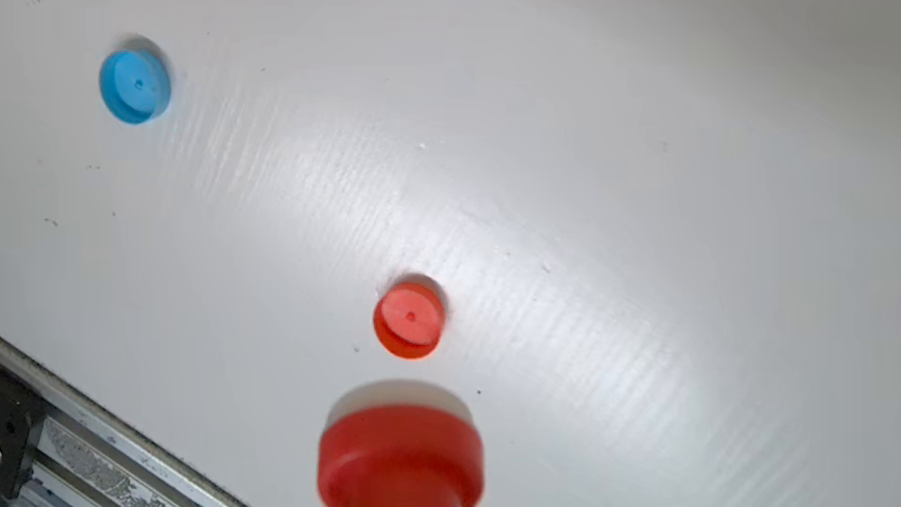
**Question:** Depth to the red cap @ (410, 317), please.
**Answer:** Looks like 236mm.

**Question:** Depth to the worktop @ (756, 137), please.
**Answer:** Looks like 192mm.

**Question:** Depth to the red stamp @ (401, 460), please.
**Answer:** Looks like 95mm.

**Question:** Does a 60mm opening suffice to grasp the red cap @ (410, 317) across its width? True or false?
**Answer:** true

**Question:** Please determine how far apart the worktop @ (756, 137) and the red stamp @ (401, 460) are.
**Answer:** 155mm

